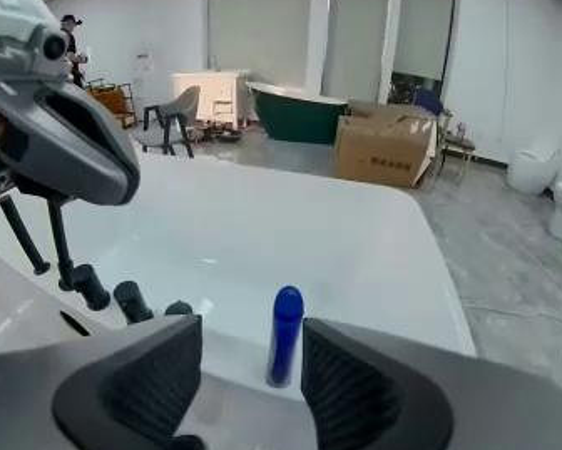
Point to any bathtub, then give the depth in feet. -> column 348, row 243, 3.2 ft
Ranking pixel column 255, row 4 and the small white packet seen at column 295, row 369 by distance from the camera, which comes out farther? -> no small white packet visible
